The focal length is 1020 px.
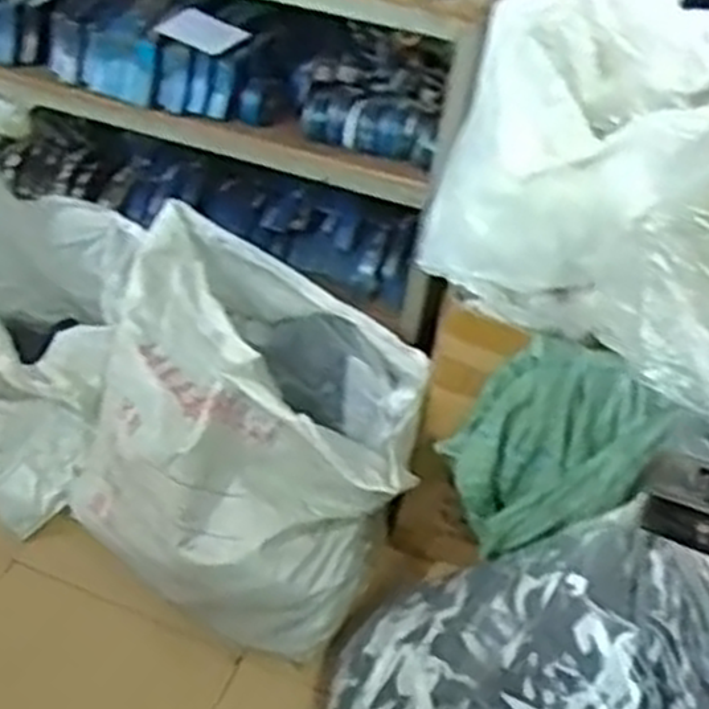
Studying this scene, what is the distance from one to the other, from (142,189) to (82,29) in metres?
0.332

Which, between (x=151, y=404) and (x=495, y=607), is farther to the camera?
(x=151, y=404)

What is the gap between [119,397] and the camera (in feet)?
6.010

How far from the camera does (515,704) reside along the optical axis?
1.335 metres

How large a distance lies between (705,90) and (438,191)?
412 mm

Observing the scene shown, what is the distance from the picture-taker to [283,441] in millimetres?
1772

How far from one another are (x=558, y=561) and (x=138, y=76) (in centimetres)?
111.9

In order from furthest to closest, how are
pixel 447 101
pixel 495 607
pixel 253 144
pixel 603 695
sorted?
pixel 253 144 > pixel 447 101 > pixel 495 607 > pixel 603 695

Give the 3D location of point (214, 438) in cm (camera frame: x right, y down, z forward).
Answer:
(-23.1, 13.9, 167.2)

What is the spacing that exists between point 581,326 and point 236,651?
0.835 meters

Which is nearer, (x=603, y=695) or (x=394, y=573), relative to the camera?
(x=603, y=695)

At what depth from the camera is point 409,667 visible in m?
1.520

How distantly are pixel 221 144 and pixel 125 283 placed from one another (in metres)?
0.312

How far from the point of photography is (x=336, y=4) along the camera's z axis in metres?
1.717

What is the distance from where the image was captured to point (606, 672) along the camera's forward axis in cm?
127.4

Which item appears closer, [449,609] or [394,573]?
[449,609]

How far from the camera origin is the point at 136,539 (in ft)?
5.732

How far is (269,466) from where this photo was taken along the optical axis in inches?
70.18

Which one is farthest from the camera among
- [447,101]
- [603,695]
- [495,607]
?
[447,101]

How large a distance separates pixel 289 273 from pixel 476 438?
0.484 meters

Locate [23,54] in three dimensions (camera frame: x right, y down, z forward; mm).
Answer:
(-630, -567, 1932)

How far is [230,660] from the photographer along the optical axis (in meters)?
1.807

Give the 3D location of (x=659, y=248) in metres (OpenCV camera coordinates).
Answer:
(0.320, -0.110, 1.137)
